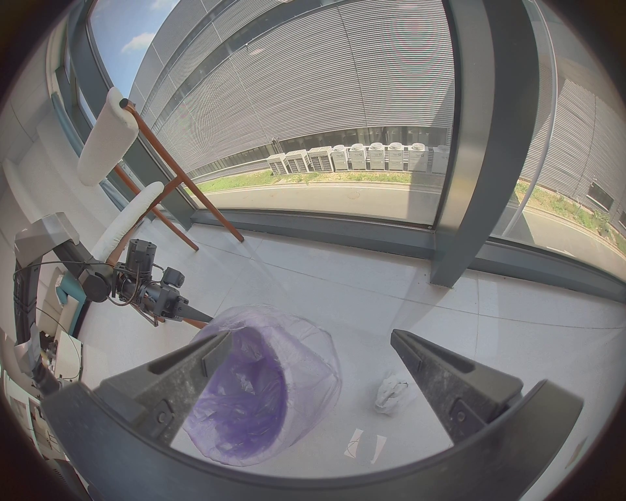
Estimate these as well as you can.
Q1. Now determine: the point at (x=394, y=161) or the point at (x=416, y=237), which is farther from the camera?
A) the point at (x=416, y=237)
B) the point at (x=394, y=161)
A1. A

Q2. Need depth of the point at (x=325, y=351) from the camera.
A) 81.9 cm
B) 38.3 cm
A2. B

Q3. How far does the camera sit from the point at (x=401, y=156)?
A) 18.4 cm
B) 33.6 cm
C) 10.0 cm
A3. B

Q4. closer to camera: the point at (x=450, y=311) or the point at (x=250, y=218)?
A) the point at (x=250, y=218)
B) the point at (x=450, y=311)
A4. B

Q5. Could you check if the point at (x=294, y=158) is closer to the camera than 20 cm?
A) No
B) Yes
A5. A

